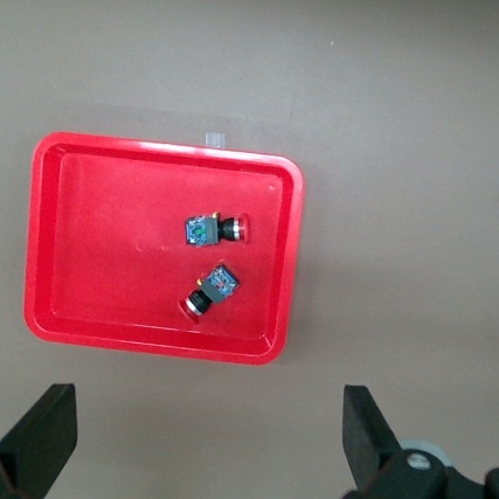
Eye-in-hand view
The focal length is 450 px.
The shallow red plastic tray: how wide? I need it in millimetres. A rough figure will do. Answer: Maybe 328 mm.
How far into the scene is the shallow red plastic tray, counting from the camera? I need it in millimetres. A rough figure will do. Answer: Roughly 589 mm.
